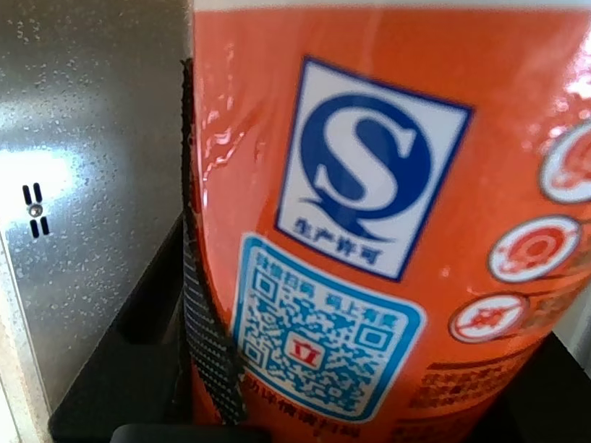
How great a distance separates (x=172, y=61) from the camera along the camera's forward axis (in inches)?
16.99

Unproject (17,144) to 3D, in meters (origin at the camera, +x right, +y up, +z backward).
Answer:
(-0.219, 0.061, -0.356)

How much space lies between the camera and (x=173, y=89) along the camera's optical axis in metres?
0.440

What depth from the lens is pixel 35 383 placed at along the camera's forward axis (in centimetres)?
43.8

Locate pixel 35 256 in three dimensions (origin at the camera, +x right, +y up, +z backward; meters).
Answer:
(-0.229, -0.031, -0.398)

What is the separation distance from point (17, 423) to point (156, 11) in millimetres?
502

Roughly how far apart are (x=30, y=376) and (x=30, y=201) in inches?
6.97

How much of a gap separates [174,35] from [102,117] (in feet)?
0.330

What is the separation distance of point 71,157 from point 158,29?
137 millimetres

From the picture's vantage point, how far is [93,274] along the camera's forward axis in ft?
1.463

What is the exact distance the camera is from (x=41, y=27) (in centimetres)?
34.3

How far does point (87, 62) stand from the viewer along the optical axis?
1.237 feet

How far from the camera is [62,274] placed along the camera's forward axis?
42.3 cm

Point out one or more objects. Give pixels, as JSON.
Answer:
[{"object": "orange bottle", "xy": [386, 216]}]

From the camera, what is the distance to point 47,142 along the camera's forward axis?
372 millimetres
